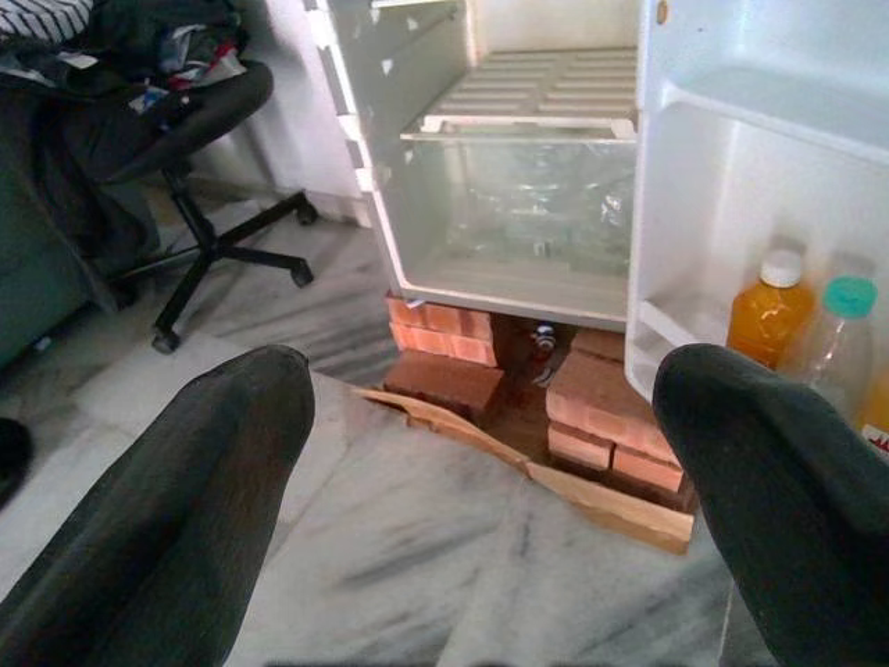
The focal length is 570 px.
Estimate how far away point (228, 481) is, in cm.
6.9
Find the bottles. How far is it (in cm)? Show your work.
Location: (767, 307)
Edges: (748, 287), (804, 327)
Size in pixels = sqrt((804 - 748)**2 + (327 - 287)**2) = 69 px
Physical size ~ 5.3 cm
Depth = focal length * physical size / size in pixels = 570 * 5.3 / 69 = 43.8 cm
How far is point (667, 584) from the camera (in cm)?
75.6
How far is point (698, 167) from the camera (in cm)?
46.8
